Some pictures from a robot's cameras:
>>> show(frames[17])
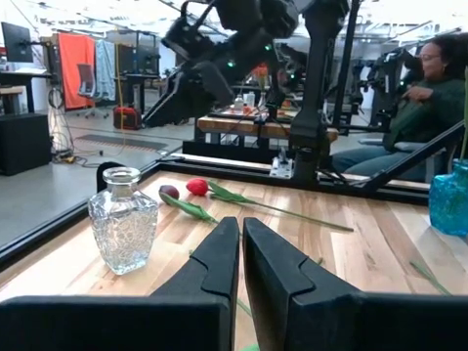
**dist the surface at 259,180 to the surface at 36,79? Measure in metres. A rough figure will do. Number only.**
3.8

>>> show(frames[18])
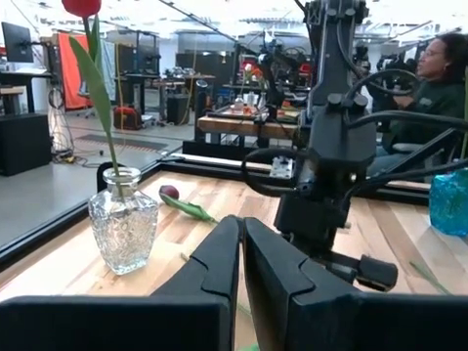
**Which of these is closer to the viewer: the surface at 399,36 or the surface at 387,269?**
surface at 387,269

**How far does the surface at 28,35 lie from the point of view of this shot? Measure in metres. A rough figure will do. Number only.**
3.4

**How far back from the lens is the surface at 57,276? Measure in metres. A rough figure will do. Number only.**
0.4

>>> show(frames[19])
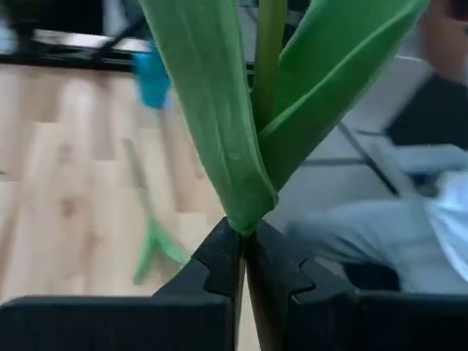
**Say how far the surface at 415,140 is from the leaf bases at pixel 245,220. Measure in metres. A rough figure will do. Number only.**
2.3

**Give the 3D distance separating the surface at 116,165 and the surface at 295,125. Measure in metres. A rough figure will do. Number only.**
0.5

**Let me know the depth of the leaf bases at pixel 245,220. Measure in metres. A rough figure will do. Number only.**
0.1

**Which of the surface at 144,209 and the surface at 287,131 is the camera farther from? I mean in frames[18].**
surface at 287,131

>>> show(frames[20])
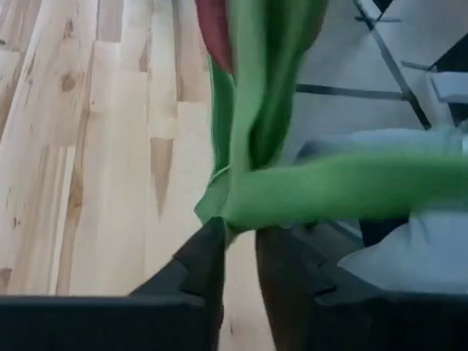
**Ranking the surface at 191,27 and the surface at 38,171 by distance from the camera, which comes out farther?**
surface at 191,27

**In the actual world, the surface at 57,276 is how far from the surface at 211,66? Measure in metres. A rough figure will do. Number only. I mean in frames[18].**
4.6

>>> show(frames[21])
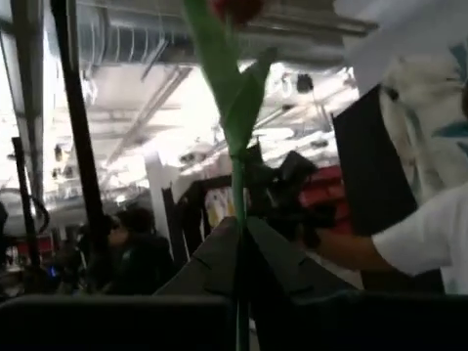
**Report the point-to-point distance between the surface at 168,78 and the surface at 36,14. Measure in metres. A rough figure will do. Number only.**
2.0

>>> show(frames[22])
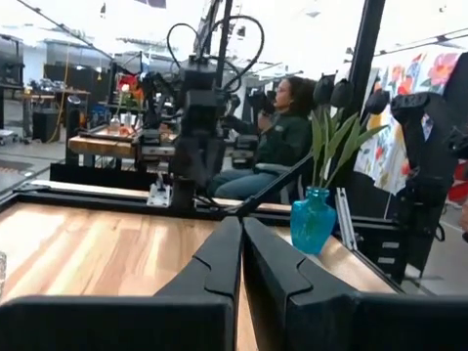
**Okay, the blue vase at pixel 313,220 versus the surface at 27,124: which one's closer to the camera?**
blue vase at pixel 313,220

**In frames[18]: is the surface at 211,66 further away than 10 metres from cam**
Nope

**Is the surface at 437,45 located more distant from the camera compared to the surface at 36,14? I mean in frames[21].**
Yep

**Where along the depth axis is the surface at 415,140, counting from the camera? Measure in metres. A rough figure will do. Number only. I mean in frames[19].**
2.1

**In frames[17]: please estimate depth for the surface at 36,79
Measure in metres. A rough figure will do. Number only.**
3.5

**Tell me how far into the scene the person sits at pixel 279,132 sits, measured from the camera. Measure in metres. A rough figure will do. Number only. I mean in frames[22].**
2.1

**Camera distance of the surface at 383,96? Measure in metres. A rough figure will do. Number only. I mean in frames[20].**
2.2

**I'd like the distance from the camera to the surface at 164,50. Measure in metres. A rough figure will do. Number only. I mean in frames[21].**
2.8

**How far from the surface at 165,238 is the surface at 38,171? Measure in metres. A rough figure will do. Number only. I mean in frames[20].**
0.2

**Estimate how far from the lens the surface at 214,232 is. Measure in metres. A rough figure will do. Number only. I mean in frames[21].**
0.1

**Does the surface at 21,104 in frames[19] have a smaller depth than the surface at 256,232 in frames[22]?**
Nope

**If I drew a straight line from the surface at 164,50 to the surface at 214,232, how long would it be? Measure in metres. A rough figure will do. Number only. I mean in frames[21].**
3.0

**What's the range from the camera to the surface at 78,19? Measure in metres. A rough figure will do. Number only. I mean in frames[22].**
4.6

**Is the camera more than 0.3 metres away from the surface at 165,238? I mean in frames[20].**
Yep

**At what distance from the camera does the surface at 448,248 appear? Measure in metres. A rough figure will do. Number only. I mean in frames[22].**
3.1

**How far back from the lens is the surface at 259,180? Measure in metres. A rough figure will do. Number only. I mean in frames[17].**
0.8

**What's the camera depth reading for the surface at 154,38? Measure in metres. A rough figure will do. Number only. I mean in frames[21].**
2.7

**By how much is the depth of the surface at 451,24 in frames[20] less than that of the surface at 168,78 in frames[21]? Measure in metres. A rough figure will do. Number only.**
1.6

